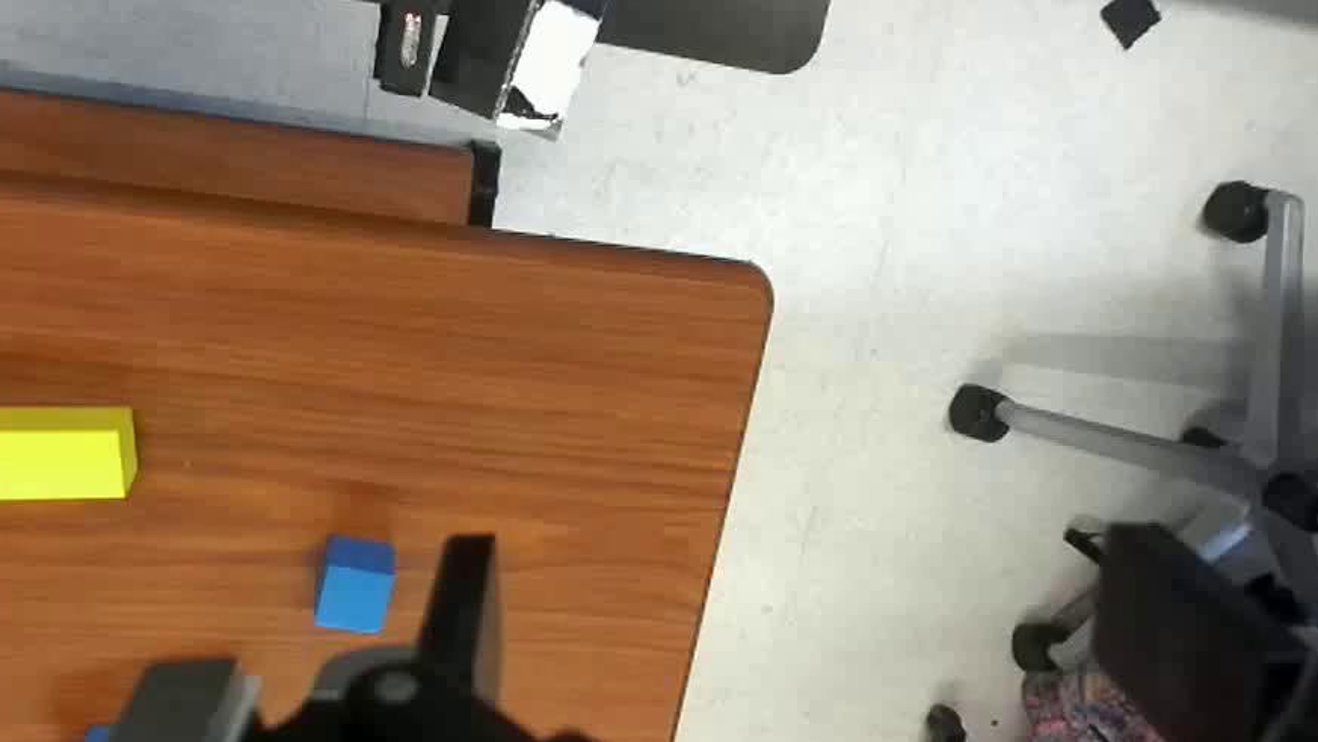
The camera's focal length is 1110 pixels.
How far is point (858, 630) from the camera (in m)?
1.446
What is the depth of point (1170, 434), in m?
1.409
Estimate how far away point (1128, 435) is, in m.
1.269
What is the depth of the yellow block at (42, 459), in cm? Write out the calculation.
Actual size ≈ 3.5 cm
Edge pixels: (42, 407), (42, 499)
Apparent size = 499 - 407 = 92 px
Distance from the camera = focal length * actual size / apparent size = 1110 * 3.5 / 92 = 42.2 cm
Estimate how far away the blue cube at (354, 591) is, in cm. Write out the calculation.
Actual size ≈ 3.8 cm
Edge pixels: (349, 630), (363, 540)
Apparent size = sqrt((363 - 349)^2 + (630 - 540)^2) = 91 px
Distance from the camera = focal length * actual size / apparent size = 1110 * 3.8 / 91 = 46.4 cm
